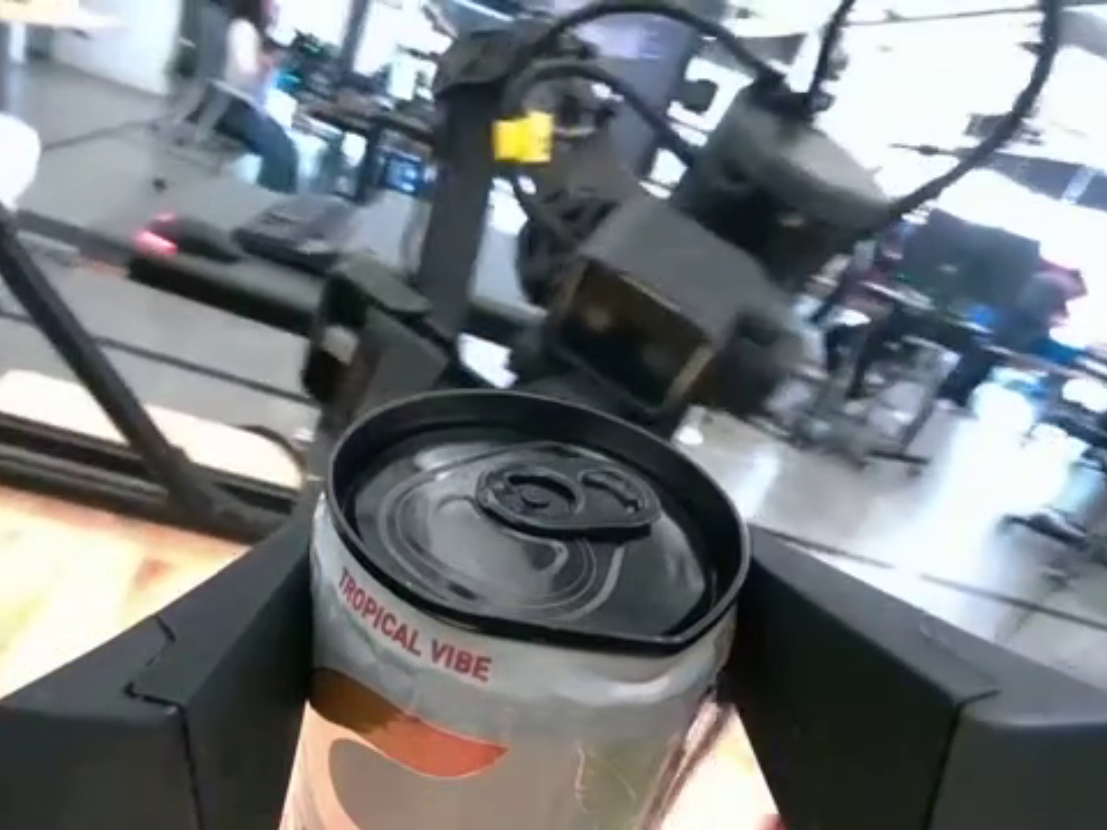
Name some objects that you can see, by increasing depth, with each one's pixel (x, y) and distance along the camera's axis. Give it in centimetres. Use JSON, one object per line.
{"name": "black computer monitor", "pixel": [1001, 262], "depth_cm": 394.3}
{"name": "black computer monitor", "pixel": [934, 255], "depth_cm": 413.3}

